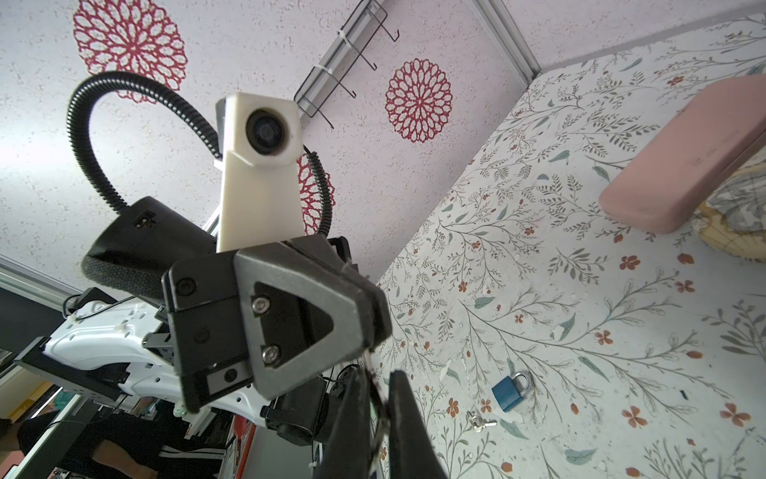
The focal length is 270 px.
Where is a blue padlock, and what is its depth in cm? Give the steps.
Pixel: (509, 396)
Endpoints: (497, 402), (530, 375)
Size in the image = √((530 − 497)² + (402 − 375)²) = 43 px
Actual size ≈ 4.4 cm
Distance from the camera = focal length × actual size ÷ size in the image = 270 × 4.4 ÷ 43 = 27.6 cm
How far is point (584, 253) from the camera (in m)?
0.32
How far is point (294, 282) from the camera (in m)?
0.10
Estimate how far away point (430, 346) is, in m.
0.42
